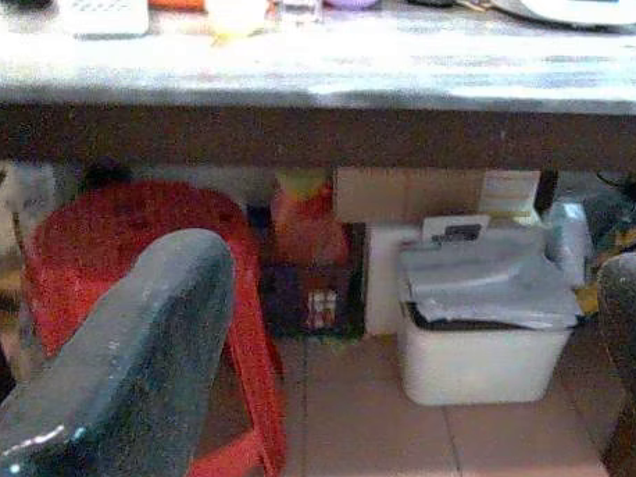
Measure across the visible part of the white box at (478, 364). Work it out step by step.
True span ≈ 29.3 cm
Endpoints: (400, 353), (552, 375)
Span in pixels = √((552 - 400)² + (375 - 353)²) = 154 px
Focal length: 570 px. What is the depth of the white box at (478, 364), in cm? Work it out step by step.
Distance from the camera = focal length · true span / span in pixels = 570 · 29.3 / 154 = 108.4 cm
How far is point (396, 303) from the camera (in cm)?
121.4
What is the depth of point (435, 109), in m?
0.549
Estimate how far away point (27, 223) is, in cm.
103.6
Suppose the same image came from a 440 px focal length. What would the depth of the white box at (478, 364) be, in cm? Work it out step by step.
Distance from the camera = focal length · true span / span in pixels = 440 · 29.3 / 154 = 83.7 cm
